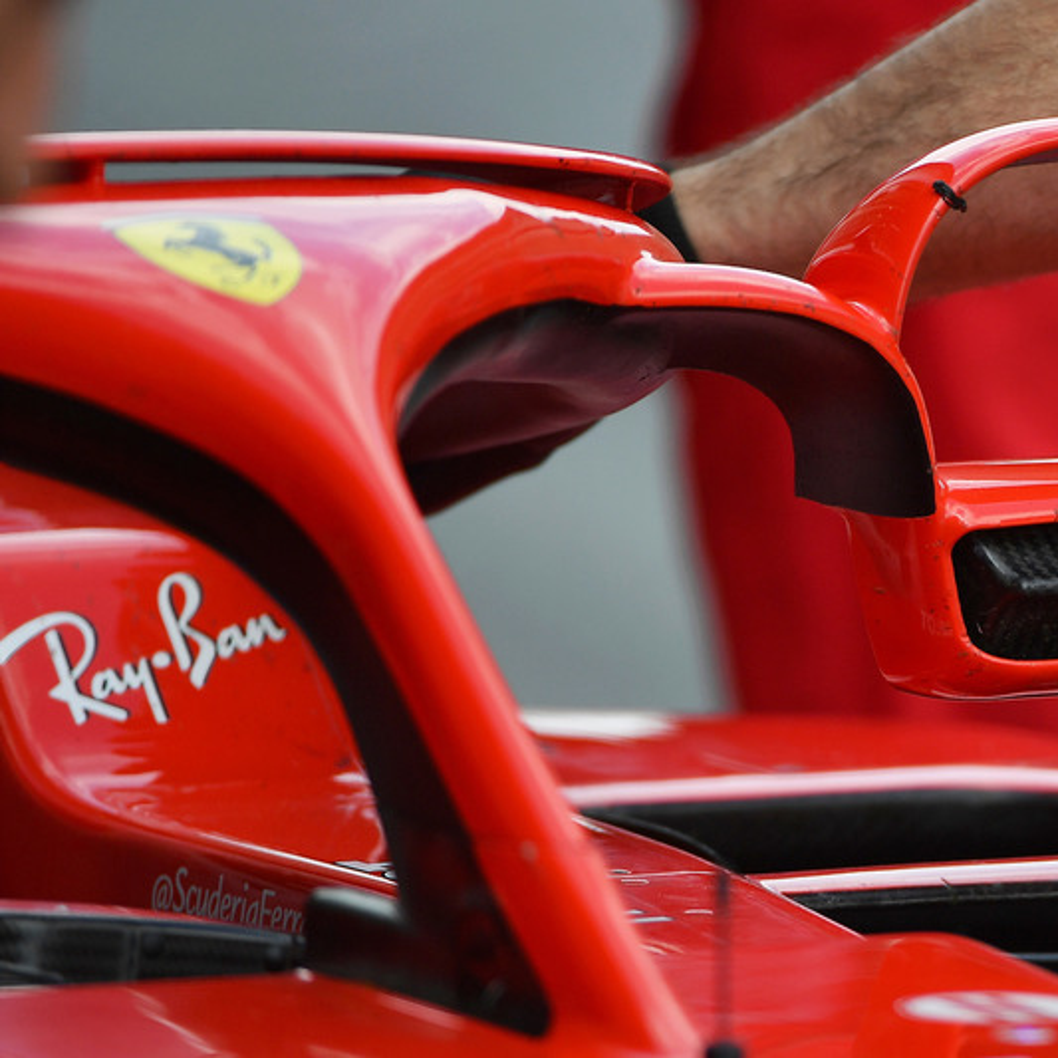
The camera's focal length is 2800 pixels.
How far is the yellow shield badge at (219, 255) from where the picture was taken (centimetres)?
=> 88.8
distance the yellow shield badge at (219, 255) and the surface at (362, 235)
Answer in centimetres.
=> 5.3
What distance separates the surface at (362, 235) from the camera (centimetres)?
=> 92.2
